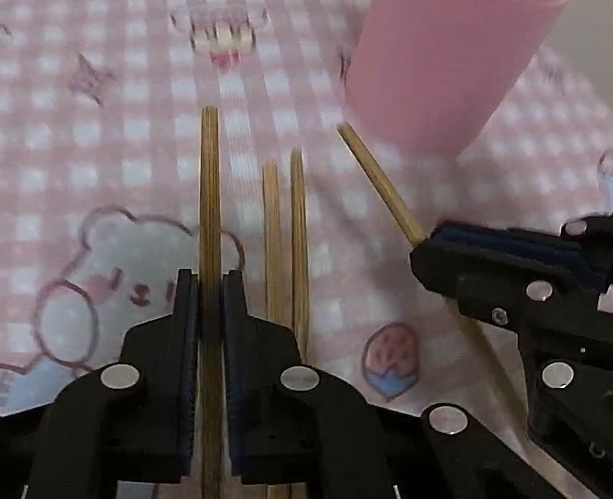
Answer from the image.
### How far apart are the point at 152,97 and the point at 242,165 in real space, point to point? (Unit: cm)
5.8

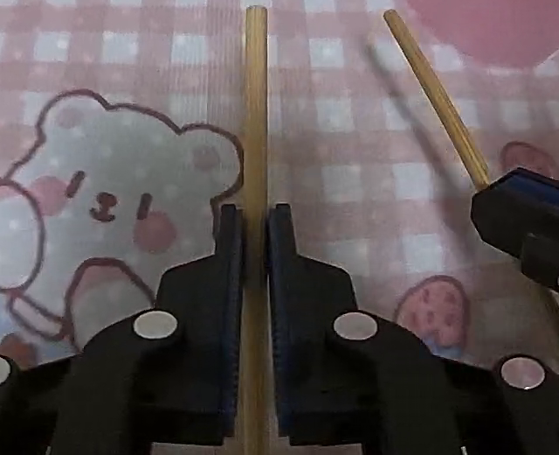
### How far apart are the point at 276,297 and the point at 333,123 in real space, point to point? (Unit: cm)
9.1

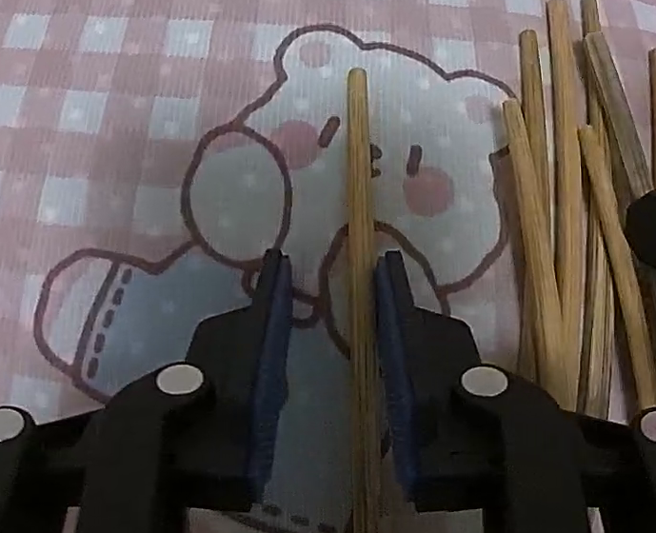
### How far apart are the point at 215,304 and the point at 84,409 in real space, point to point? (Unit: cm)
3.8

